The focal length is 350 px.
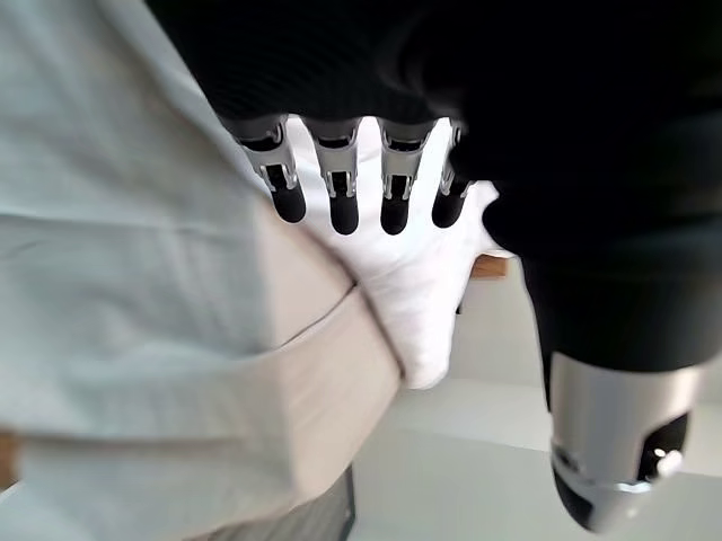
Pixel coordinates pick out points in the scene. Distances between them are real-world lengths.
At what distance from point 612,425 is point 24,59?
0.925 ft

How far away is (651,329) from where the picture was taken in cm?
6.9

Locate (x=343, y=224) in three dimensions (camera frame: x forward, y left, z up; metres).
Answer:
(0.174, 0.013, 0.033)

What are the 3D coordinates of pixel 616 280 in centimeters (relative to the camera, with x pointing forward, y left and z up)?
(6.6, -4.6, 0.2)

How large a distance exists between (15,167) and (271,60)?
0.255 meters

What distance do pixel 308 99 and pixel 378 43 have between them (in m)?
0.020

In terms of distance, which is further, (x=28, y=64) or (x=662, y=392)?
(x=28, y=64)

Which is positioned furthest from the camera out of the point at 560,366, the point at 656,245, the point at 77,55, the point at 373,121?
the point at 373,121

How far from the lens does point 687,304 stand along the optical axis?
6.6 centimetres

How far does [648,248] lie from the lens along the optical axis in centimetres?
6.0

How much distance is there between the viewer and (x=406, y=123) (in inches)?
3.54

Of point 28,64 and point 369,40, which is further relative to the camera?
point 28,64

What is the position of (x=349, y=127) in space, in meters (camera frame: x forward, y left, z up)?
(0.114, 0.007, 0.053)

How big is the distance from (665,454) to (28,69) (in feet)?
0.963

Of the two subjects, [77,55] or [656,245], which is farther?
[77,55]

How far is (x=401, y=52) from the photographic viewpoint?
2.62 inches

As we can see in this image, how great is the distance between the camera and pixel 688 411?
75 millimetres

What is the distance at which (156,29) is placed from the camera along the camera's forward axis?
151 mm

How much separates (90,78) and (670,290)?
242mm

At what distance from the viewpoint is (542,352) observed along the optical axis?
0.089 m

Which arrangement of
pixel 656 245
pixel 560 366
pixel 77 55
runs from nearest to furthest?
pixel 656 245 < pixel 560 366 < pixel 77 55

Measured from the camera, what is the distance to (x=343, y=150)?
5.20 inches
